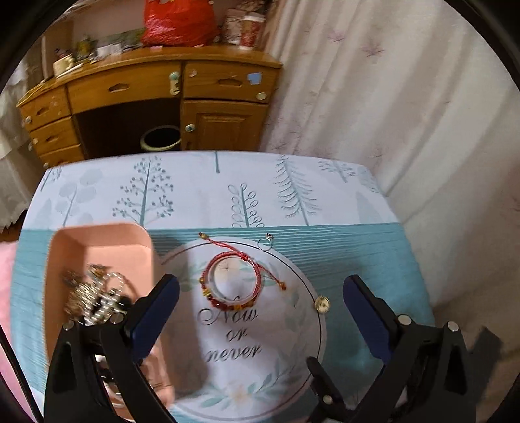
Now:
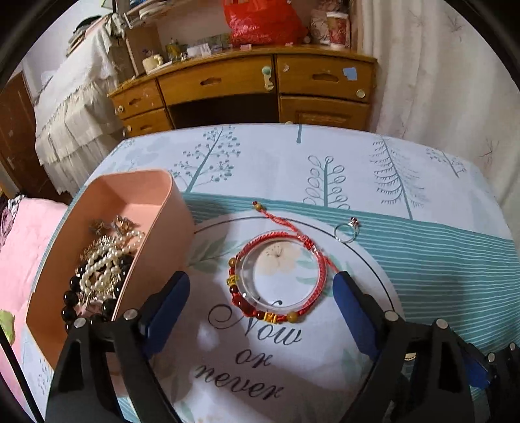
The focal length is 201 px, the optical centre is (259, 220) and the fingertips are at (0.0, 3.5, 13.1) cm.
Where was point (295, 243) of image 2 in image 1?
[235, 258]
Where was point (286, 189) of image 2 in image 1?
[218, 218]
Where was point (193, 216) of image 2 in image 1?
[156, 251]
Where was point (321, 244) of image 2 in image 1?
[251, 255]
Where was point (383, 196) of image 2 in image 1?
[286, 212]
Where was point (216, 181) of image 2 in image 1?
[163, 217]
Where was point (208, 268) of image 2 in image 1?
[185, 288]
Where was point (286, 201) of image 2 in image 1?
[221, 228]
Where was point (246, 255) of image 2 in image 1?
[208, 273]
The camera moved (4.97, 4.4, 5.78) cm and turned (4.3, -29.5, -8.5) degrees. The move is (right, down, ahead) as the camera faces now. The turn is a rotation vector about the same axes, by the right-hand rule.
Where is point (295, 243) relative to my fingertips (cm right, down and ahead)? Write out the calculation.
Match in image 1: (235, 258)
Lens distortion: small
Without the rotation = (235, 258) rotated by (-4.3, 29.5, 8.5) degrees = (336, 281)
Disparity in x = 336 - 295 = 41 px
Pixels from centre = 336 - 259 = 77 px
Depth = (focal length * move right - pixels from centre * move ahead) / disparity = (201 * 4.97 - 77 * 5.78) / 41 = (998.97 - 445.06) / 41 = 553.91 / 41 = 13.5 cm
Right of the camera = (x - centre x) * depth / focal length = (295 - 259) * 13.5 / 201 = 2.4 cm
Down from the camera = (y - centre y) * depth / focal length = (243 - 220) * 13.5 / 201 = 1.5 cm
Offset = (right, down, depth) - fingertips = (2.4, 1.5, 13.5) - (0.0, 3.5, 13.1) = (2.4, -2.0, 0.4) cm
Between the fingers? maybe
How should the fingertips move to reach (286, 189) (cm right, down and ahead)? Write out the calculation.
Match in image 1: (218, 218)
Lens distortion: small
Without the rotation = (218, 218) rotated by (-4.3, 29.5, 8.5) degrees = (323, 235)
Disparity in y = 235 - 189 = 46 px
Pixels from centre = 235 - 220 = 15 px
Depth = (focal length * move down - pixels from centre * move ahead) / disparity = (201 * 4.4 - 15 * 5.78) / 46 = (884.4 - 86.7) / 46 = 797.7 / 46 = 17.3 cm
Right of the camera = (x - centre x) * depth / focal length = (286 - 259) * 17.3 / 201 = 2.3 cm
Down from the camera = (y - centre y) * depth / focal length = (189 - 220) * 17.3 / 201 = -2.7 cm
Offset = (right, down, depth) - fingertips = (2.3, -2.7, 17.3) - (0.0, 3.5, 13.1) = (2.3, -6.2, 4.2) cm
Between the fingers? no
